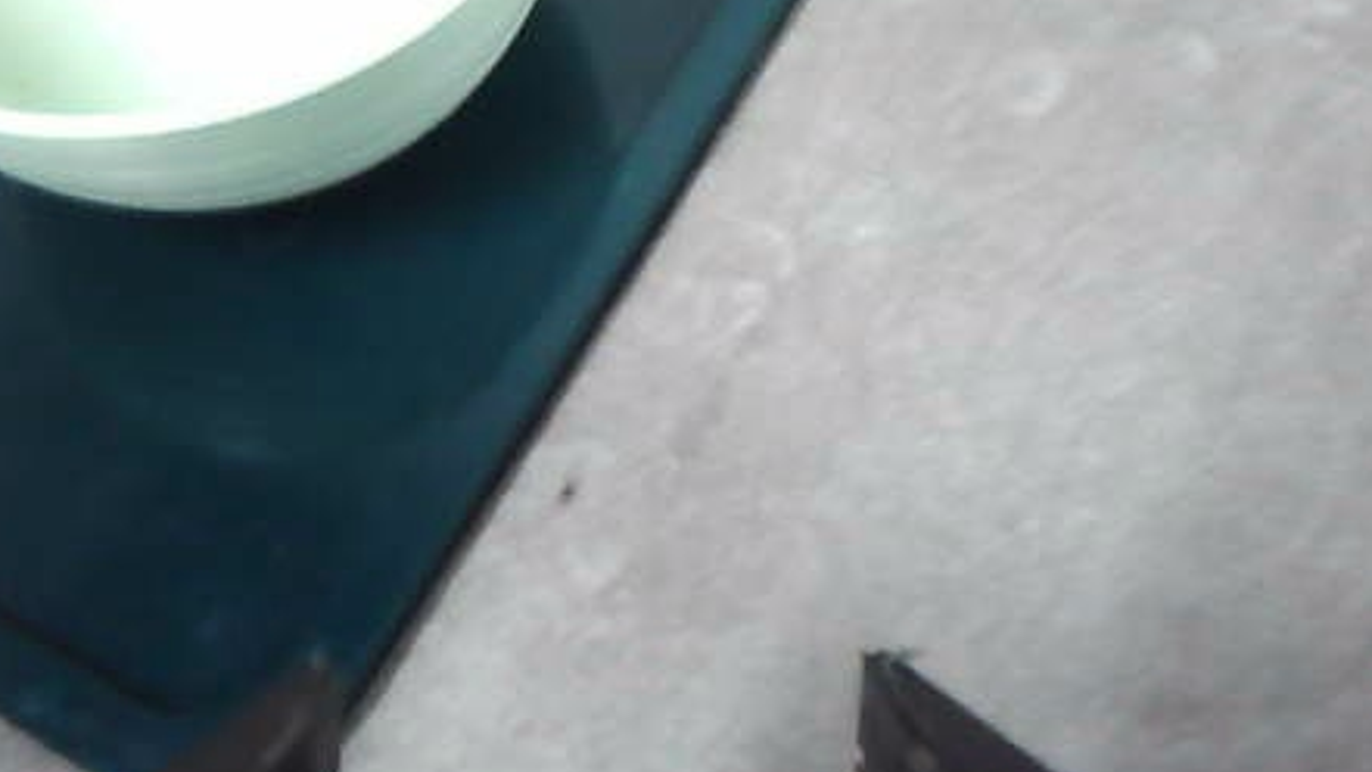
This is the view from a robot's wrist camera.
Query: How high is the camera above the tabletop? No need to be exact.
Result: Approximately 218 millimeters.
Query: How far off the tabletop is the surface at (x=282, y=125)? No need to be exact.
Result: Approximately 54 millimeters.
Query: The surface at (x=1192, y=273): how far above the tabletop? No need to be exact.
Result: Approximately 0 millimeters.
